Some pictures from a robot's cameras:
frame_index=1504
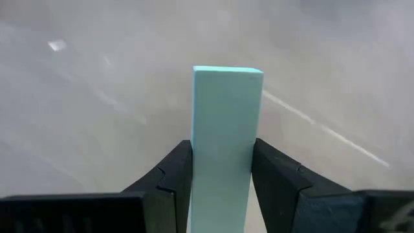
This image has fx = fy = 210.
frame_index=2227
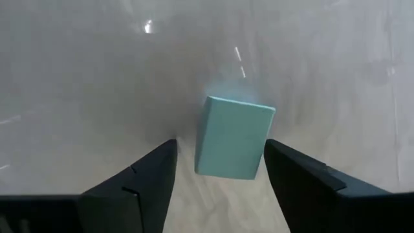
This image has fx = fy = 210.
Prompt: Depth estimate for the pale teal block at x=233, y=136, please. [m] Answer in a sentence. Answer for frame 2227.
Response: Its depth is about 0.096 m.

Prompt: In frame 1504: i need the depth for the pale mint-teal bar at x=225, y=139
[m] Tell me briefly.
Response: About 0.097 m from the camera.

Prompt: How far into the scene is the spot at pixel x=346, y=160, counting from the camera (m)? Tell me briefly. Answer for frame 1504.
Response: Estimated at 0.165 m.

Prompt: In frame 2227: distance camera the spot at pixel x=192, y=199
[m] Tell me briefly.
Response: 0.127 m or so.

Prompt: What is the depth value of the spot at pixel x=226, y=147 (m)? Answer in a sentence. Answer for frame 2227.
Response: The depth is 0.097 m.

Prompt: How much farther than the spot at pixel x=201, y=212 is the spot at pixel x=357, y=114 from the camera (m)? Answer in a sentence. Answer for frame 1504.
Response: My estimate is 0.056 m.

